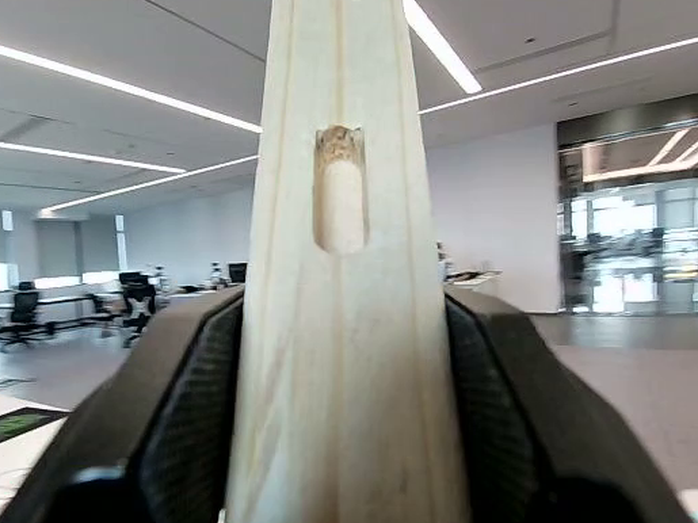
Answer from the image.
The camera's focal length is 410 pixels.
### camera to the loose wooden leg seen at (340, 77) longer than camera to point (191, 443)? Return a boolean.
true

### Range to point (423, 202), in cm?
Approximately 8.6 centimetres.

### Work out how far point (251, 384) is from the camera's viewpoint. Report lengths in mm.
Around 71 millimetres.

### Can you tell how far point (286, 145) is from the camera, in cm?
Estimated at 9.0 centimetres.

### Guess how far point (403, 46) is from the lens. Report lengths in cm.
It's roughly 10.5 centimetres from the lens.

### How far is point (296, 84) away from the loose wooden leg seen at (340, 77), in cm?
About 1.1 centimetres.

